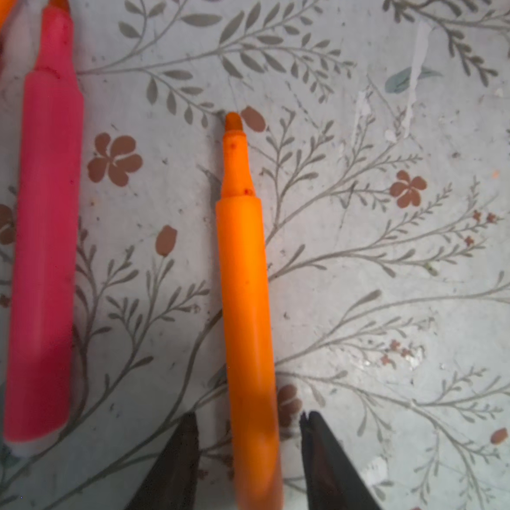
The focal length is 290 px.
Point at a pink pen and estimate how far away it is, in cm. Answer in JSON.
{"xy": [53, 100], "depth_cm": 8.0}
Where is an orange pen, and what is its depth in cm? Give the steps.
Pixel: (251, 373)
Endpoints: (223, 319), (269, 316)
Span in the image = √((269 − 223)² + (319 − 316)²) = 46 px
True span ≈ 1.4 cm
Distance = focal length × true span ÷ span in the image = 290 × 1.4 ÷ 46 = 8.8 cm
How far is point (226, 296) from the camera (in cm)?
9.1
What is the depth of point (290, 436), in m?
0.105
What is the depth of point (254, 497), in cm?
9.0
